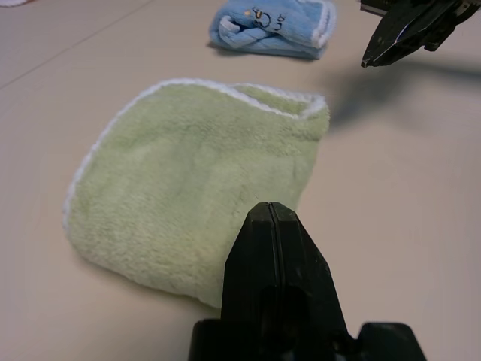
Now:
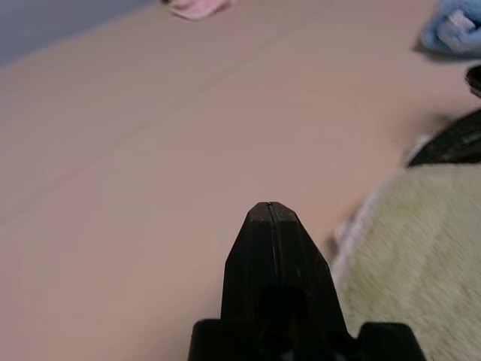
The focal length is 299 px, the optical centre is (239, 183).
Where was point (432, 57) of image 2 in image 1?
[220, 52]
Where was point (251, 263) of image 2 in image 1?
on the gripper
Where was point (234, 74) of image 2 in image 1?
[44, 70]
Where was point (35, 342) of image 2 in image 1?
out of view
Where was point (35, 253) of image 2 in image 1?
out of view
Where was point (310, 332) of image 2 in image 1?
on the gripper
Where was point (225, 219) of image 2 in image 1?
[21, 208]
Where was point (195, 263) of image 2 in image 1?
out of view
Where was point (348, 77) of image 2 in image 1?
[153, 70]
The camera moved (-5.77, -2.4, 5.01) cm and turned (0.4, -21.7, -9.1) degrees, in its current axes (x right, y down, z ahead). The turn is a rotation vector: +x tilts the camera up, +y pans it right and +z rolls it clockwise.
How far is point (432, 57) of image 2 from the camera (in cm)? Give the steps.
Same point in image 1: (220, 52)
Lens distortion: small
Without the rotation = (220, 52) rotated by (-0.4, 21.7, 9.1) degrees = (359, 54)
Parallax in x = 359 - 432 = -73 px
Pixels from centre = 359 - 239 = 120 px
Depth = (focal length * move right - pixels from centre * move ahead) / parallax = (299 * (-5.77) - 120 * 5.01) / (-73) = (-1725.23 - 601.2) / (-73) = -2326.43 / (-73) = 31.9 cm
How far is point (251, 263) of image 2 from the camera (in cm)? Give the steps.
Same point in image 1: it moves with the camera, so can't triangulate
Depth by eye: about 8.9 cm
